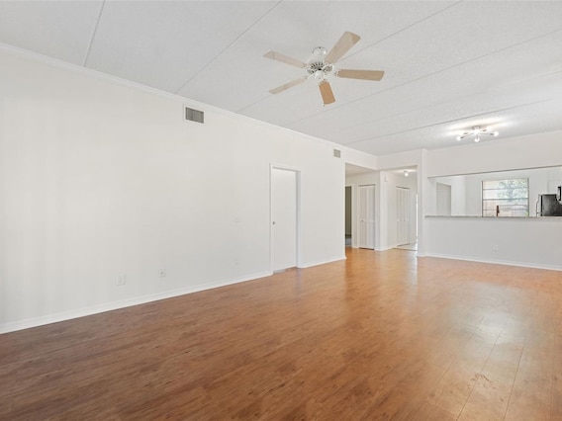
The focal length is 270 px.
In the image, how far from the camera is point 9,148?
282cm

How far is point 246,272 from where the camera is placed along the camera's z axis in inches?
189

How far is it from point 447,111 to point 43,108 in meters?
5.63

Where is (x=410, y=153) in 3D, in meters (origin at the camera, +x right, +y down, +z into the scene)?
(3.62, -1.59, 7.39)

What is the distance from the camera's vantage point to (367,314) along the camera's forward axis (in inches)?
124

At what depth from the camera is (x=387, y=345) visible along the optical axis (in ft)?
7.97

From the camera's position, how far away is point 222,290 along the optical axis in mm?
4203

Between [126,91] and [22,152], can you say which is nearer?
[22,152]

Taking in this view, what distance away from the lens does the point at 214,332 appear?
2749 mm

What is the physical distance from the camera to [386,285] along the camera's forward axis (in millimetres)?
4379

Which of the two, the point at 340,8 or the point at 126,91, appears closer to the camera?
the point at 340,8

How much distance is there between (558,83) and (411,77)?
2006 millimetres

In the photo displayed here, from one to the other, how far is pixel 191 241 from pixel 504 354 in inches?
151

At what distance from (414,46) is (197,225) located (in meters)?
3.57

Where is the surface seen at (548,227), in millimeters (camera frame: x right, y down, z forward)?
(5658, 366, 5536)

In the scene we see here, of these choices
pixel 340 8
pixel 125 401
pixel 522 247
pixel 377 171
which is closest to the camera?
pixel 125 401

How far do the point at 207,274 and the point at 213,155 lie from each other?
1.91m

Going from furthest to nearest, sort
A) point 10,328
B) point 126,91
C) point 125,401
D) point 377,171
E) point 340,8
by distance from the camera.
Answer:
1. point 377,171
2. point 126,91
3. point 10,328
4. point 340,8
5. point 125,401

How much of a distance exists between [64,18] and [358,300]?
4.38m

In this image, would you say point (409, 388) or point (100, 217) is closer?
point (409, 388)

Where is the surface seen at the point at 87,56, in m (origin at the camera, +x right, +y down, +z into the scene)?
(-2.13, -1.69, 2.97)

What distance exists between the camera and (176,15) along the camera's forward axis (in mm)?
2323

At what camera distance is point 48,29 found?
2545mm
